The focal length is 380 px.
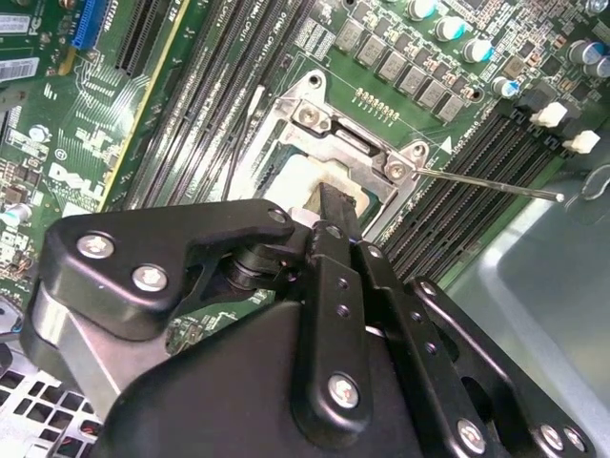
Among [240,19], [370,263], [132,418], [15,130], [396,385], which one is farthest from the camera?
[15,130]

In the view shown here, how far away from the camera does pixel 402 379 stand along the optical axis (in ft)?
0.262

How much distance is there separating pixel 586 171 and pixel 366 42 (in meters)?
0.116

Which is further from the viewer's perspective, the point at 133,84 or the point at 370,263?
the point at 133,84

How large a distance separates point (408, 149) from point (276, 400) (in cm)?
13.8

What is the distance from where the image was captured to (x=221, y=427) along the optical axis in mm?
54

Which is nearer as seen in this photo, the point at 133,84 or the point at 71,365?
the point at 71,365

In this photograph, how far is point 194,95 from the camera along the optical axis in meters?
0.160

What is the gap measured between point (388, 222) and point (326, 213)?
0.196 ft

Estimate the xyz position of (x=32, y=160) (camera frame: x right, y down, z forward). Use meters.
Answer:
(-0.127, -0.031, 0.175)

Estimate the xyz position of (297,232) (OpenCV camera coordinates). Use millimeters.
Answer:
(-2, 2, 124)

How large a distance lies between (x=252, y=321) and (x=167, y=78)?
10.6 centimetres

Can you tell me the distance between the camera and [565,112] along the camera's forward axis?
0.148m

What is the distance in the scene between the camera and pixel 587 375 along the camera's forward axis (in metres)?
0.130

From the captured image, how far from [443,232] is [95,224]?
6.39 inches

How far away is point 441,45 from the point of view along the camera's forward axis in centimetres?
15.4

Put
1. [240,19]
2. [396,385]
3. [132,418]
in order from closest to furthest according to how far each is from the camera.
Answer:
[132,418], [396,385], [240,19]

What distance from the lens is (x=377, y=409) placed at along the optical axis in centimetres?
7.0

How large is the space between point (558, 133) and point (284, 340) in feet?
0.484

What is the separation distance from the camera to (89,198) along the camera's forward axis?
7.26 inches

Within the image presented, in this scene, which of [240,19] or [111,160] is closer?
[240,19]

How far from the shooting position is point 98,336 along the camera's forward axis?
0.213 feet

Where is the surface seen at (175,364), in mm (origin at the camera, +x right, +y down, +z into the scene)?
(-21, 22, 61)
